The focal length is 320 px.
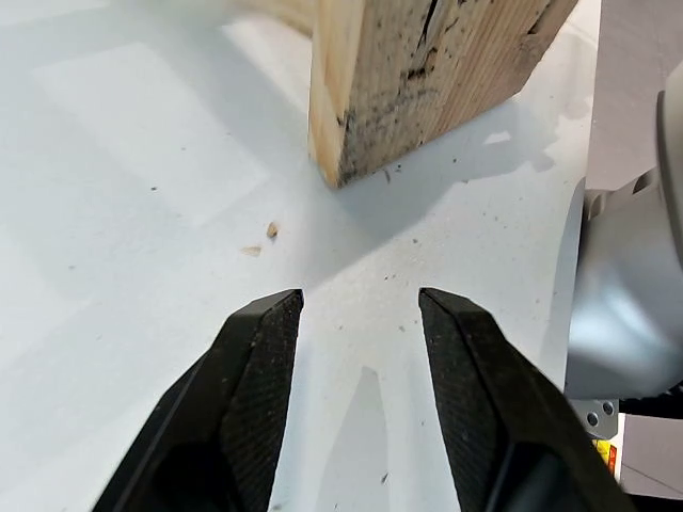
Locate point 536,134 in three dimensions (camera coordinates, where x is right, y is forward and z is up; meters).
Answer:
(0.123, 0.215, 0.094)

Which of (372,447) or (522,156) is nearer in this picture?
(372,447)

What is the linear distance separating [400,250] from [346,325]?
0.047 m

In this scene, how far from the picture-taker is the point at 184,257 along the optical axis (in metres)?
0.126

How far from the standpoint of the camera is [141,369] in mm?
107

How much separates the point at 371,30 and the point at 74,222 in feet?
0.407

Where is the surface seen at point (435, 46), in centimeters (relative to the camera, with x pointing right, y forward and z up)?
(3.2, 12.1, 8.6)

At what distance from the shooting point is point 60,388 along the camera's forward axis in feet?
0.321

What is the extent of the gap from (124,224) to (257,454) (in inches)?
4.21

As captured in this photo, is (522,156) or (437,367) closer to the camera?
(437,367)

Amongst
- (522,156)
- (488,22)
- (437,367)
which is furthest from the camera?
(522,156)

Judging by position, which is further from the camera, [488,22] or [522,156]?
[522,156]

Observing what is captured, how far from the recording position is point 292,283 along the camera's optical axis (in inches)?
5.24

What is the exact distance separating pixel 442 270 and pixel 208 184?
0.370 feet

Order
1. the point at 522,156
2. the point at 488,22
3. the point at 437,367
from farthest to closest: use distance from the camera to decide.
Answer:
the point at 522,156 > the point at 488,22 > the point at 437,367

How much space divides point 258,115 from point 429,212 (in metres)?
0.099

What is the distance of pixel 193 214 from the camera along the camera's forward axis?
0.134 meters

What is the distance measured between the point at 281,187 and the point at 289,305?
7.4 cm

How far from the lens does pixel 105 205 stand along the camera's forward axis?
0.414 feet

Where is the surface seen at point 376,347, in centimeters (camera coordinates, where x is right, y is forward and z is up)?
(1.0, 12.9, -2.8)

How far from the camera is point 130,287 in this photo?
11.7cm

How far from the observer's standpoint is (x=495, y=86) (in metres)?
0.191

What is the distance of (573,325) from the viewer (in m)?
0.170
